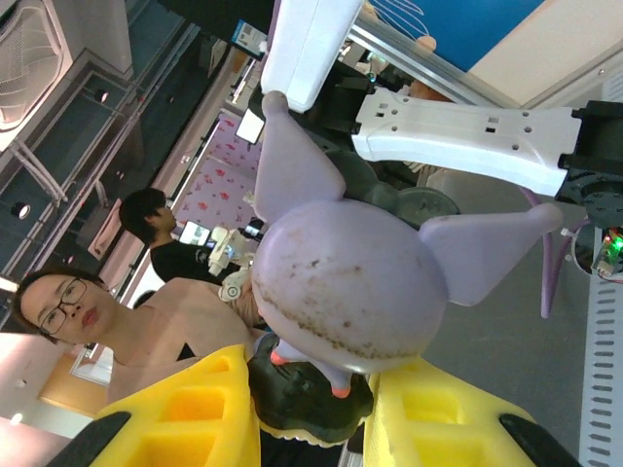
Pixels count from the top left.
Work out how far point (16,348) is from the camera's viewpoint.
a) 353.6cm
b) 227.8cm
a)
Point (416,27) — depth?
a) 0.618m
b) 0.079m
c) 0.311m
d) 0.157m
a)
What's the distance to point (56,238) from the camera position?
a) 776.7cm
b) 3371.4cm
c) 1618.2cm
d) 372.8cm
d)
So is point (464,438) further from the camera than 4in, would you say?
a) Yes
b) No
b)
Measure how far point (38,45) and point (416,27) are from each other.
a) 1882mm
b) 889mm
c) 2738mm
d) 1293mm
c)
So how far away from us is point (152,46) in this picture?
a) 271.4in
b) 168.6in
b)
